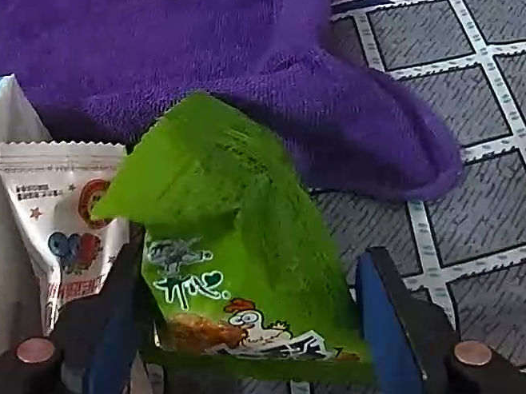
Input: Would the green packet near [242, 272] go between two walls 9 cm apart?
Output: yes
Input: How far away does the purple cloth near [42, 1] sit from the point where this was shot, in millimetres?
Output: 244 mm
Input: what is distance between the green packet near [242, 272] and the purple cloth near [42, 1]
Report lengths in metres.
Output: 0.212 m
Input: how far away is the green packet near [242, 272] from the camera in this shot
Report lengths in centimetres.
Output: 9.4 cm
